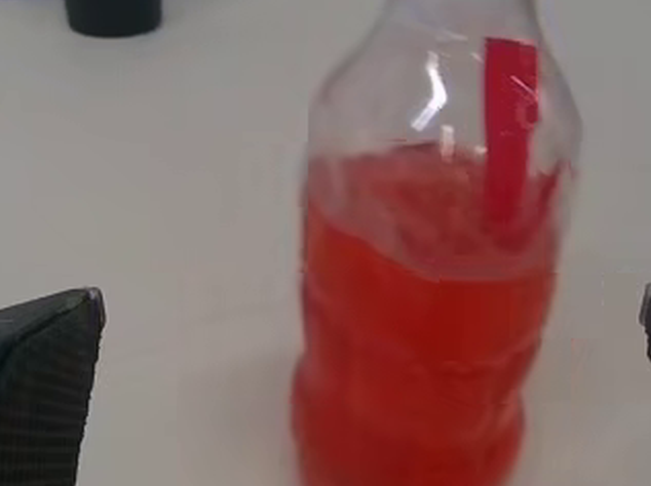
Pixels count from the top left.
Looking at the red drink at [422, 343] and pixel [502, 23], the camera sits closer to pixel [502, 23].
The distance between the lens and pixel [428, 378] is 0.17 meters.
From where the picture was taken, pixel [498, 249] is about 0.16 meters away.
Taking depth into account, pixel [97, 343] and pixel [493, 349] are 0.10 meters apart.
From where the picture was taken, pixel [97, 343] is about 0.10 meters away.
